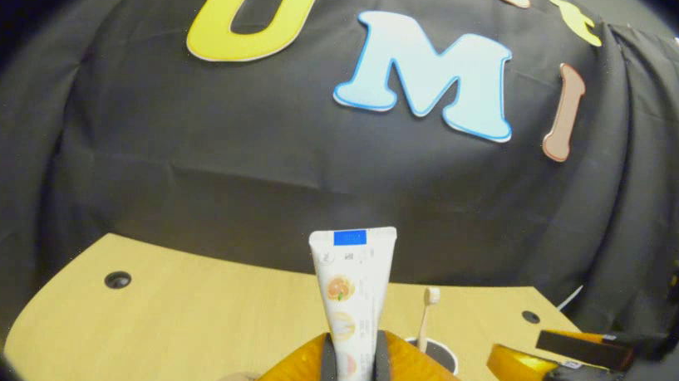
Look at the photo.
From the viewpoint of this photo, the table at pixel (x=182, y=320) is 0.320 m away.
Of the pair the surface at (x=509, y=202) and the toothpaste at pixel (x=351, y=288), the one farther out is the surface at (x=509, y=202).
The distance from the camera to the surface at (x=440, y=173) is 0.560 m.
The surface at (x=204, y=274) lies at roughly 0.463 m from the camera.
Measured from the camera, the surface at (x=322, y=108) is 0.524 m away.
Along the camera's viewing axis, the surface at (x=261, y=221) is 0.556 m out.
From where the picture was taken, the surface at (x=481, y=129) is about 0.536 m away.
